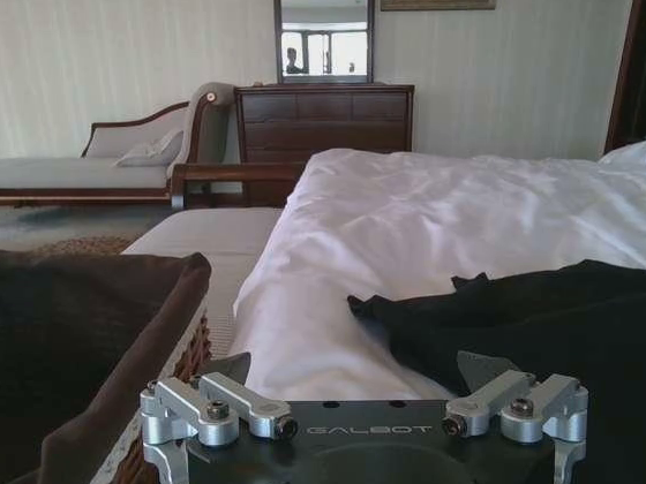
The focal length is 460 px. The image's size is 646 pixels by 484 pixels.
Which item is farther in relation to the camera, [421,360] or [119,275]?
[119,275]

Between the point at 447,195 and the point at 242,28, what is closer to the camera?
the point at 447,195

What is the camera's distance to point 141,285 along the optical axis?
43.4 cm

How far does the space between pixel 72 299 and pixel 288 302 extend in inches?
9.17

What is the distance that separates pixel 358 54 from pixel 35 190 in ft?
7.590

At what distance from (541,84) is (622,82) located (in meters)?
0.540

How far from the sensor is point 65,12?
3236 mm

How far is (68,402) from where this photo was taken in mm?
484

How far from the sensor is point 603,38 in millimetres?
3203

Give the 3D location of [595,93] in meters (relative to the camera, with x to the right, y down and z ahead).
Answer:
(2.001, -1.086, 3.312)

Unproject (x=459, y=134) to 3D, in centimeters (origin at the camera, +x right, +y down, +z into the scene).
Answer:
(102.9, -80.9, 342.5)

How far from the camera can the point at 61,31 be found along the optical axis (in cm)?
327.3

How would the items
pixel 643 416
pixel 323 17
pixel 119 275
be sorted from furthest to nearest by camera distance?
pixel 323 17 > pixel 119 275 > pixel 643 416

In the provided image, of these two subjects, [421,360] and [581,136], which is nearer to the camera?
[421,360]

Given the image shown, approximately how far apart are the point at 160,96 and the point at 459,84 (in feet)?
7.179

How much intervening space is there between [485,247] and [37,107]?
12.478ft

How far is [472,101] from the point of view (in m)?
3.356

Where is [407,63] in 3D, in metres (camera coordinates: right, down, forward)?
(0.610, -1.278, 3.289)

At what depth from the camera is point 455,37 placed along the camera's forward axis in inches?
127.15

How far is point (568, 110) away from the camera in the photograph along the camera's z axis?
3.350 meters

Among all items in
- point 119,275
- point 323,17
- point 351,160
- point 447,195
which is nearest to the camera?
point 119,275

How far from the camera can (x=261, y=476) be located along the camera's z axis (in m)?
0.106

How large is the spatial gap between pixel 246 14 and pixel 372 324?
3.353 meters
